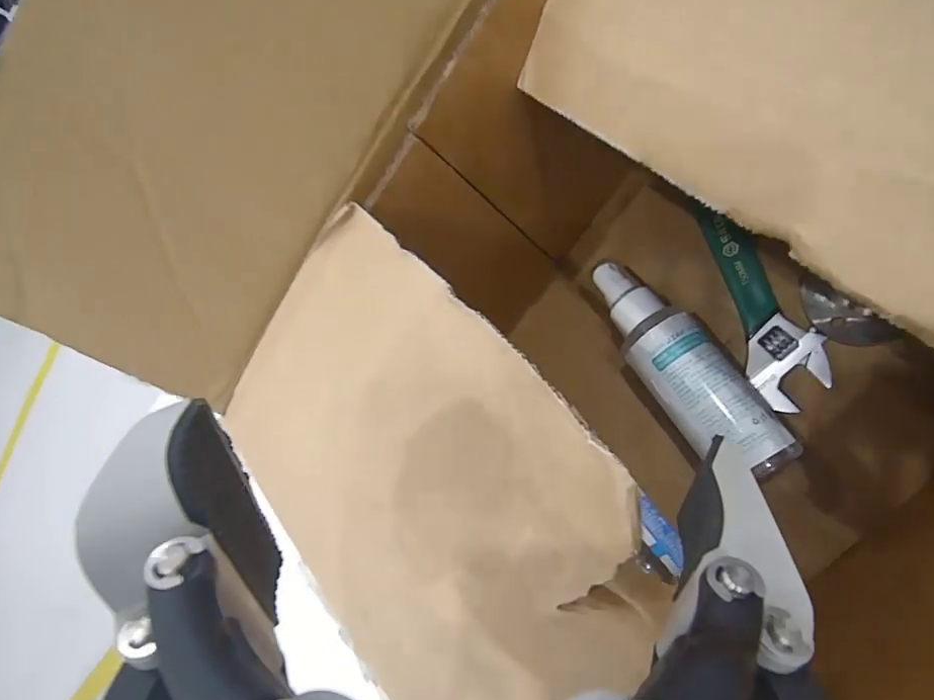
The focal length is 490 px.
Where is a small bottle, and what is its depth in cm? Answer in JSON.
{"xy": [674, 354], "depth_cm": 24.4}
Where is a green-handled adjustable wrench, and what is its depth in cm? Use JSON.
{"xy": [778, 343], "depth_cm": 24.6}
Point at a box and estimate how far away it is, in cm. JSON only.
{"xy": [445, 491], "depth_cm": 15.4}
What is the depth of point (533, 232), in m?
0.275
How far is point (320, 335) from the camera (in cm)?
19.2
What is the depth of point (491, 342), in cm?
15.2
